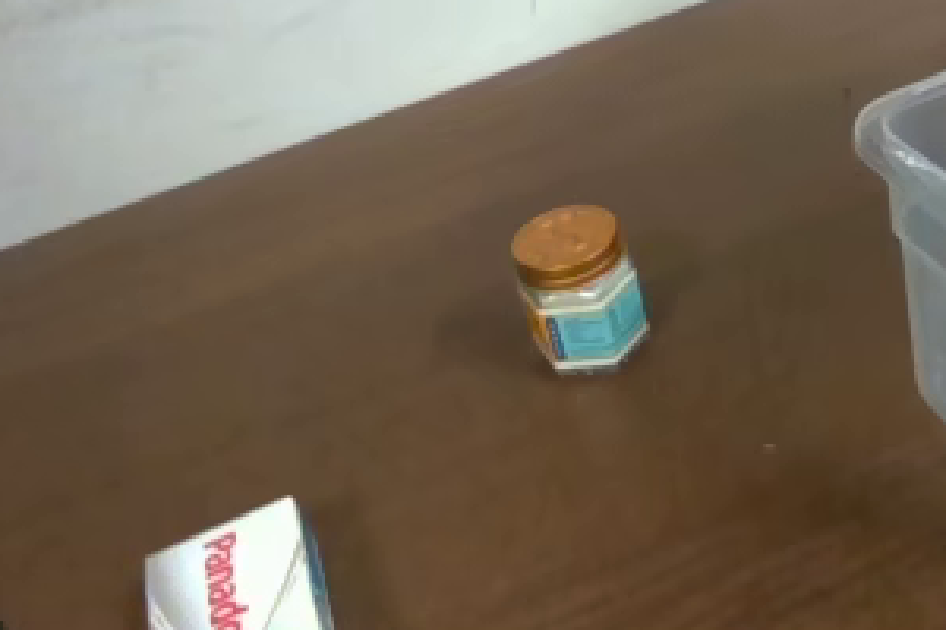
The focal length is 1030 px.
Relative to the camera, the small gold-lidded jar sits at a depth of 14 inches.
